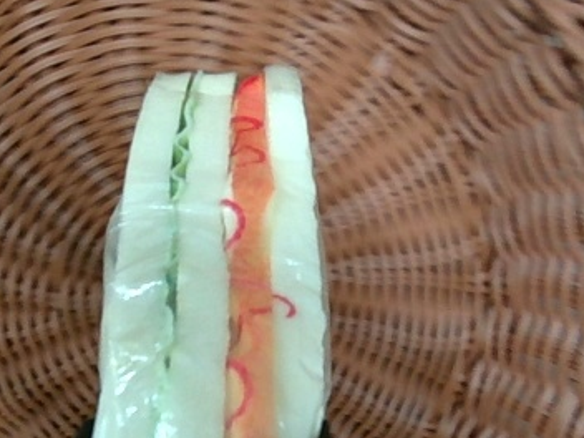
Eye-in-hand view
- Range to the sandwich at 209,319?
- Estimated at 13.8 centimeters.
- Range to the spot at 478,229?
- Estimated at 22.7 centimeters.
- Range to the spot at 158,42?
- Estimated at 21.3 centimeters.
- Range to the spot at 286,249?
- Estimated at 15.0 centimeters.
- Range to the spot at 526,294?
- Estimated at 21.8 centimeters.
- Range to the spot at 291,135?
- Estimated at 16.6 centimeters.
